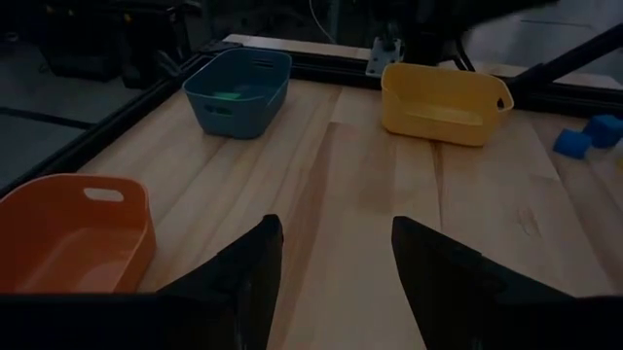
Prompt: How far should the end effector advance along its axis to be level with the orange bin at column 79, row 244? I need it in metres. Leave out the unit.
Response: 0.128

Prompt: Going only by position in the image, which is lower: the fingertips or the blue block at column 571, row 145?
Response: the fingertips

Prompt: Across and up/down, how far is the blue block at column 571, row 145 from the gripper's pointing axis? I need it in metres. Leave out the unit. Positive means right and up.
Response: (+0.304, -0.037)

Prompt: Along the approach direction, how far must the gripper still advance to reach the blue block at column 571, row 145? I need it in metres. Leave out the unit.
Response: 0.277

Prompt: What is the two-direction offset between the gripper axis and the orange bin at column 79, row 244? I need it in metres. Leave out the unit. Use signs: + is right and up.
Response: (-0.206, -0.085)

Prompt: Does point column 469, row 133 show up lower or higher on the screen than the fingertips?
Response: higher

